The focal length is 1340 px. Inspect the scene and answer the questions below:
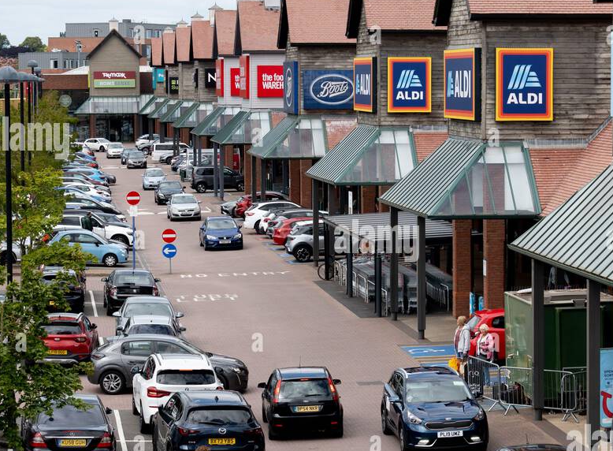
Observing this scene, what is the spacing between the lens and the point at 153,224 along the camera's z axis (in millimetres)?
73281

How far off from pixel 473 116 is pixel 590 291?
11682 mm

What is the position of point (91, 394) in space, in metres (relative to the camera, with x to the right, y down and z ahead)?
(-5.06, 3.97, 31.58)

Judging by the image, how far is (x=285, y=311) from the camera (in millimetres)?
44677

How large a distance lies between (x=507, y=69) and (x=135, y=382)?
12966 mm

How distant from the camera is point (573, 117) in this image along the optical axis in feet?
116

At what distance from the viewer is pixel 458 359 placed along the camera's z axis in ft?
106

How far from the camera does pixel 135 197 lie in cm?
5121

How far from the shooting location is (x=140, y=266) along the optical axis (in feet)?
187

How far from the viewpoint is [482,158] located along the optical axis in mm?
35400

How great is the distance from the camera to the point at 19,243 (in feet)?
142

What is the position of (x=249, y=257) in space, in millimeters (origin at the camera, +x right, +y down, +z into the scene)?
(-2548, 1429, 59956)

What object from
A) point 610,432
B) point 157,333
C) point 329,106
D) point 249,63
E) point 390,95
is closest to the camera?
point 610,432

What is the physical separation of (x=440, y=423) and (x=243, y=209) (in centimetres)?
5045

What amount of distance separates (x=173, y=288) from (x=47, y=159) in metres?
10.9

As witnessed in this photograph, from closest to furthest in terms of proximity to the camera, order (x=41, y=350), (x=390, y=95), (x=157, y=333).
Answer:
(x=41, y=350) → (x=157, y=333) → (x=390, y=95)

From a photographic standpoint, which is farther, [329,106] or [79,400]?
[329,106]

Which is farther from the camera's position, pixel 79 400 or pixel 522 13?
pixel 522 13

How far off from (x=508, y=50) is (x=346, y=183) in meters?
11.1

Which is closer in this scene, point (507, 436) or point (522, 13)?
point (507, 436)

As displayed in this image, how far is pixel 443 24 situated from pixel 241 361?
12.7 meters

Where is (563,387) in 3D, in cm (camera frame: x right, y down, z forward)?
(557, 351, 2865)

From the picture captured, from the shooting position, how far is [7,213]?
103 ft
